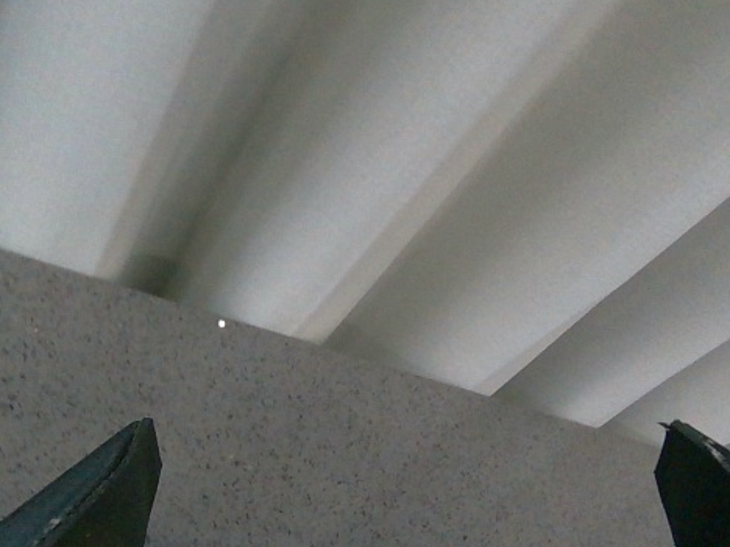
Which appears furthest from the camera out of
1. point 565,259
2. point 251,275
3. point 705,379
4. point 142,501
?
point 705,379

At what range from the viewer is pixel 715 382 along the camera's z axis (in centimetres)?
55.7

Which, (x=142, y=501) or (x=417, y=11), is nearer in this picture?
(x=142, y=501)

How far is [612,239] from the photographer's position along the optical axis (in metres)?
0.386

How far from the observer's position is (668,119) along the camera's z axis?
34.7cm

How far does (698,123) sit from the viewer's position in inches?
13.53

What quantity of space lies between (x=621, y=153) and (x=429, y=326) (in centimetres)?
16.9

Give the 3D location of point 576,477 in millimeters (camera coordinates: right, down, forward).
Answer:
(163, 158, 475)

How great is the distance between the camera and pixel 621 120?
13.92 inches

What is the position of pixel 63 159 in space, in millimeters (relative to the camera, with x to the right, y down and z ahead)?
(-141, -53, 289)

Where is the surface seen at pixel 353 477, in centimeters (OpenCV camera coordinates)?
(-0.7, 11.5, 34.3)

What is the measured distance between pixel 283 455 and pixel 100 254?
147 millimetres

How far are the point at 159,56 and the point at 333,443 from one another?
0.219 meters

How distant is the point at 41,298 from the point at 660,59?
34.1 centimetres

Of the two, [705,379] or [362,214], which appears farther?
[705,379]

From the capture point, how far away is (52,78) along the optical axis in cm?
26.6

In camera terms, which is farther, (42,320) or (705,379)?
(705,379)

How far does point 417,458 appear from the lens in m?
0.384

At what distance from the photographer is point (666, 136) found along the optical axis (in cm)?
35.1

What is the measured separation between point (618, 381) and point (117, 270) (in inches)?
15.74

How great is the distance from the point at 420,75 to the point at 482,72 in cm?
2.8

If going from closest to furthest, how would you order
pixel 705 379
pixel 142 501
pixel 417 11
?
pixel 142 501 → pixel 417 11 → pixel 705 379

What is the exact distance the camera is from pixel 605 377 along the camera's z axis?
515 millimetres
